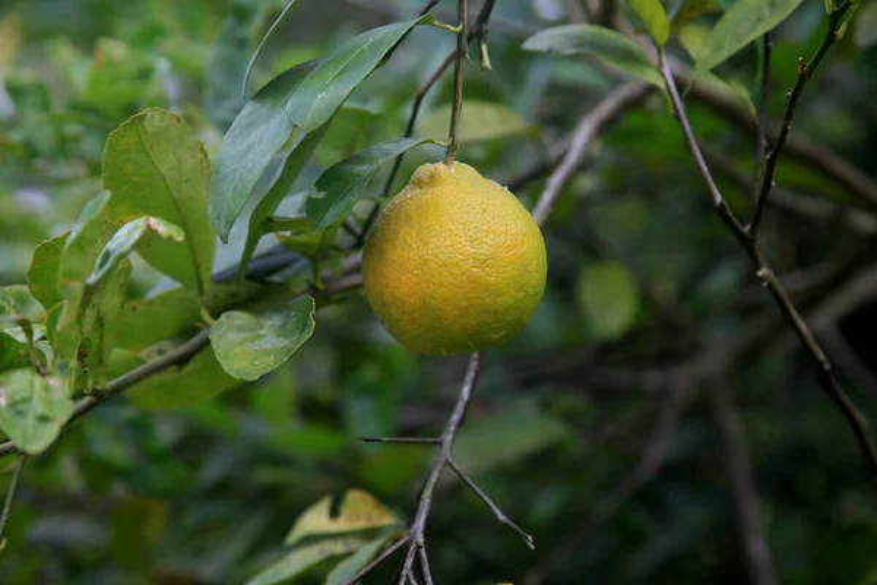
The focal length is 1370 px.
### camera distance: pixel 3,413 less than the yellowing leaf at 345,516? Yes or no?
Yes

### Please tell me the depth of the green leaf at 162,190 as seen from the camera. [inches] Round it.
21 in

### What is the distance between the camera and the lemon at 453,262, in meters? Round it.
0.49 m

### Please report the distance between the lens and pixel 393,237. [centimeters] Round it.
50 cm

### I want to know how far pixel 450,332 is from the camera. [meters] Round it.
0.50 m

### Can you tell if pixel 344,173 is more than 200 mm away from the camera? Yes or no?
Yes

